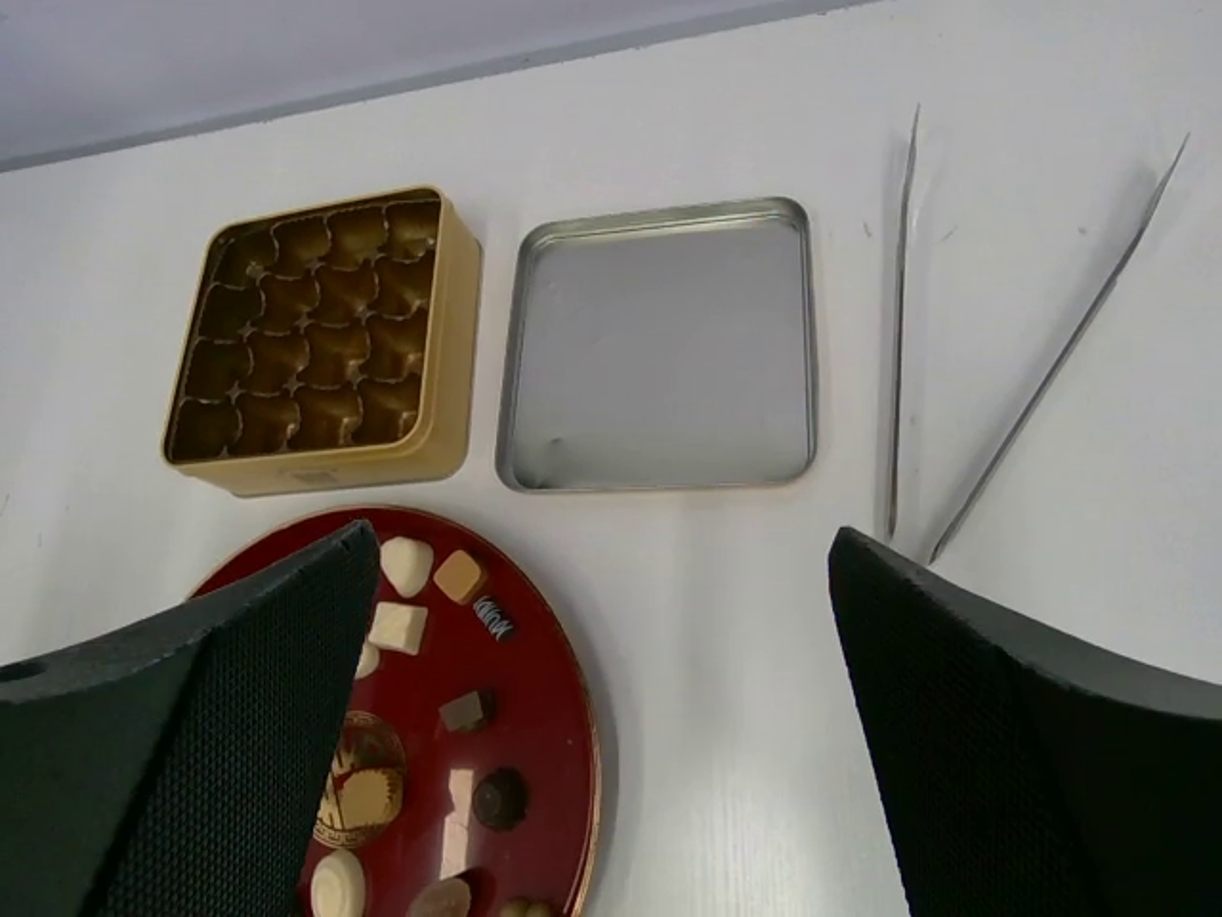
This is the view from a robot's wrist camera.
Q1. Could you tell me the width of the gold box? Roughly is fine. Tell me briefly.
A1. Something like 0.19 metres.

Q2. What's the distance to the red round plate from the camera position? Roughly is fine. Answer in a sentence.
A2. It's 0.39 metres away.

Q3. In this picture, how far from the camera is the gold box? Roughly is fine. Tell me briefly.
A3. Roughly 0.47 metres from the viewpoint.

